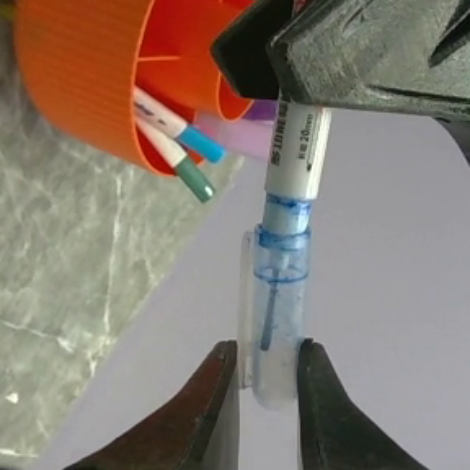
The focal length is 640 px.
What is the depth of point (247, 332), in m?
0.142
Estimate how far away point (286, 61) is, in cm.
11.1
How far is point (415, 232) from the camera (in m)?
0.662
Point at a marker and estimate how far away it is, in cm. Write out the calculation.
Location: (168, 149)
Edge pixels: (144, 119), (210, 198)
Size in the image = √((210 − 144)² + (198 − 119)²) = 103 px
Real size ≈ 6.2 cm
Depth = focal length × real size / size in the image = 640 × 6.2 / 103 = 38.5 cm
